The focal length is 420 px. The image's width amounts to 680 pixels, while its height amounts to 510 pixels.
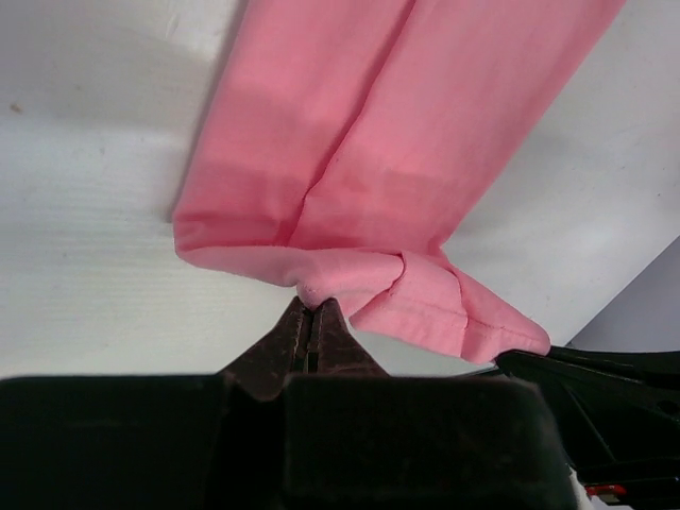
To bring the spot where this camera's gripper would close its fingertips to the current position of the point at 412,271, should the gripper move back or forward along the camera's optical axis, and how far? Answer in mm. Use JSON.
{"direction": "forward", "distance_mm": 37}

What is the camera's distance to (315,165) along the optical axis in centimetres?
21.0

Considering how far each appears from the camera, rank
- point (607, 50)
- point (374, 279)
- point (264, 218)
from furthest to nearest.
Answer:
point (607, 50), point (264, 218), point (374, 279)

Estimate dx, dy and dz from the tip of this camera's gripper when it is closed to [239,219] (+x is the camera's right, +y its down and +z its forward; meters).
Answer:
(-0.040, -0.036, 0.058)

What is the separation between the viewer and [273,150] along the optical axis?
19.3 centimetres

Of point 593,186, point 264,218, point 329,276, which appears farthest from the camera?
point 593,186

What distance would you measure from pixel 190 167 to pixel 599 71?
0.262 meters

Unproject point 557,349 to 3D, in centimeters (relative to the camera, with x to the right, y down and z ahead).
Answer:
(12.8, 5.1, 23.5)

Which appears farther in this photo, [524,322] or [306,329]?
[524,322]

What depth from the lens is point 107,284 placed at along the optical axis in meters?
0.206

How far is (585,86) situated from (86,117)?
29.0 centimetres

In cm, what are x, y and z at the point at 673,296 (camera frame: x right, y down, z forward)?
(53.1, 5.9, 64.2)

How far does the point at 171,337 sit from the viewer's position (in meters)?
0.253

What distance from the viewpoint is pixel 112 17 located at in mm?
136

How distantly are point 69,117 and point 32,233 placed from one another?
0.055 meters

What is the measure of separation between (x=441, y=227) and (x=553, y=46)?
0.124m

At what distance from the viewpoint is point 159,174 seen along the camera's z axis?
180 millimetres

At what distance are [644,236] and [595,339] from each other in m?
0.271

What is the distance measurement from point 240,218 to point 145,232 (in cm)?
4.5

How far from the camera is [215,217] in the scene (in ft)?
0.657

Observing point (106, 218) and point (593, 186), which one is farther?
point (593, 186)

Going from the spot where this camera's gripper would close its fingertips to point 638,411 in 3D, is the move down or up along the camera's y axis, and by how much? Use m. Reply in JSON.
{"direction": "down", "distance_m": 0.062}

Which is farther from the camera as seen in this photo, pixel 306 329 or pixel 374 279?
pixel 374 279

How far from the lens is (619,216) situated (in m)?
0.447

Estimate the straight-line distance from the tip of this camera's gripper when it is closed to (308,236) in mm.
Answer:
87

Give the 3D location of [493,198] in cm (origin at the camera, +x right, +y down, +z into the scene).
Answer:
(12.1, -4.5, 31.0)

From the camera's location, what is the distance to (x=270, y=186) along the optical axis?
20.5cm
